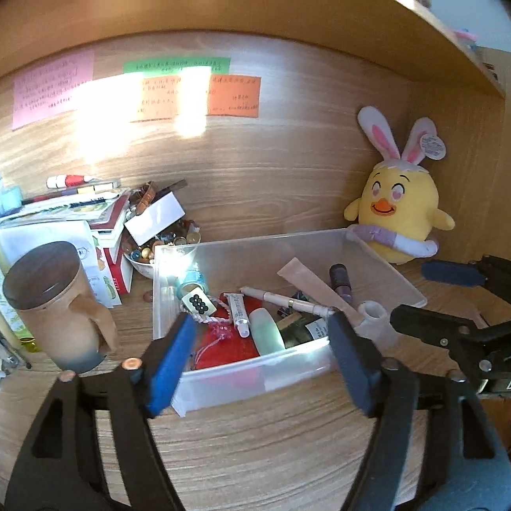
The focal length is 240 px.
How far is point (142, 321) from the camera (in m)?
0.256
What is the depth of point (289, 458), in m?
0.144
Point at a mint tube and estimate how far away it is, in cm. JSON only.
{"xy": [267, 329], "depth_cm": 21.8}
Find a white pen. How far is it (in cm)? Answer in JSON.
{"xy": [285, 300], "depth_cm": 25.2}
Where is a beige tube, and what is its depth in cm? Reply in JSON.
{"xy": [317, 289], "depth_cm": 28.2}
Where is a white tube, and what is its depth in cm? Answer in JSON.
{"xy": [237, 314], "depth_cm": 23.8}
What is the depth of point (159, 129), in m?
0.276
